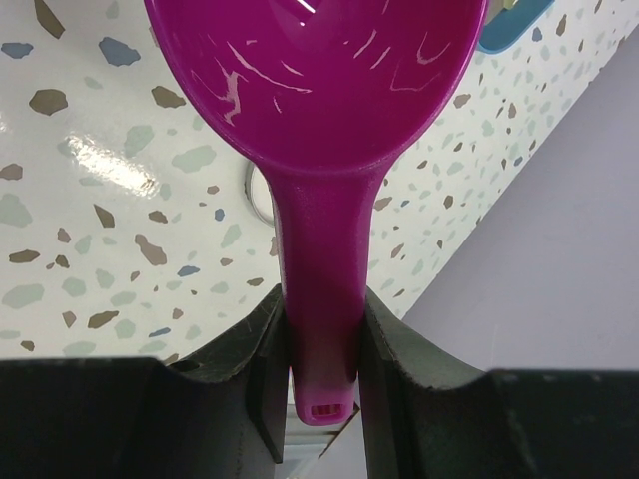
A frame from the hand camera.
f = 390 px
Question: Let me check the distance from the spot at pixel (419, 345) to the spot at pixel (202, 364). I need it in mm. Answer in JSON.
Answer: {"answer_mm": 47}

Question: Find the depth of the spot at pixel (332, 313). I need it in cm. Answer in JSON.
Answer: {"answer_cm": 10.9}

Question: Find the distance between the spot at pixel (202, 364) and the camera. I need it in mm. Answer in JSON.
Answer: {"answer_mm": 75}

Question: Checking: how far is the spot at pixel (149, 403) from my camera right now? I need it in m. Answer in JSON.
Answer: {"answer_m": 0.036}

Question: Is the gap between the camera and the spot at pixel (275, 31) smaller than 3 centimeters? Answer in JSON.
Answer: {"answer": false}

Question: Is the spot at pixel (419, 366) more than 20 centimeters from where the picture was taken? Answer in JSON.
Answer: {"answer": false}

